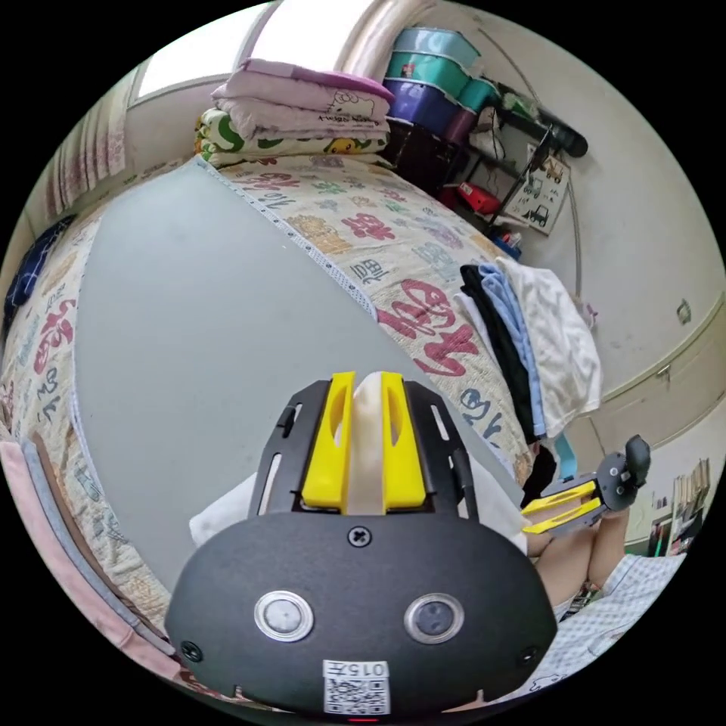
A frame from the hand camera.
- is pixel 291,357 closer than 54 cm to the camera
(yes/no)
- Yes
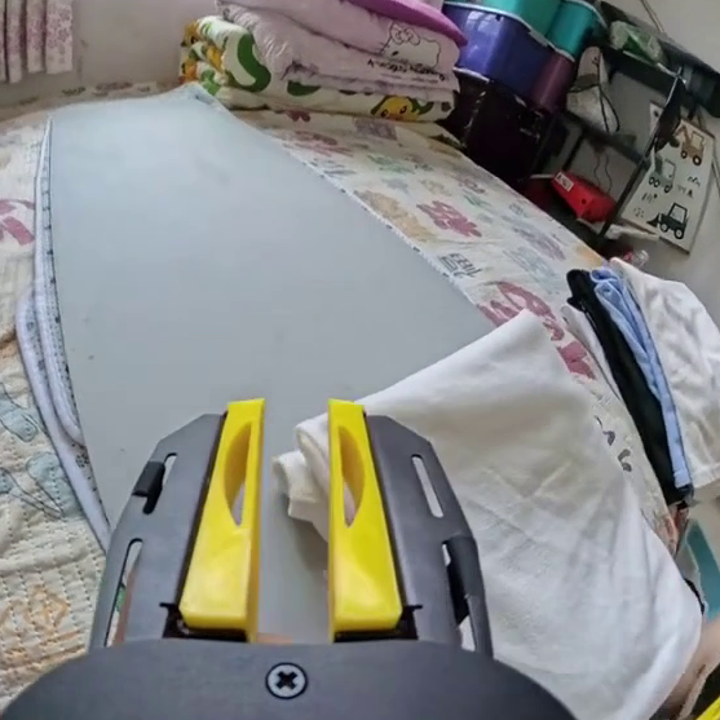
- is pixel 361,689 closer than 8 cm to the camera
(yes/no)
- Yes
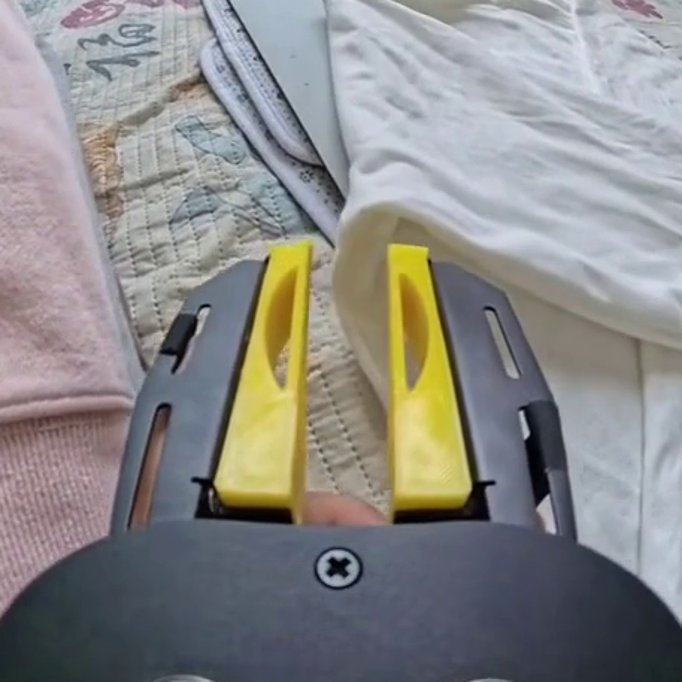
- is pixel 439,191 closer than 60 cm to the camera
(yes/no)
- Yes
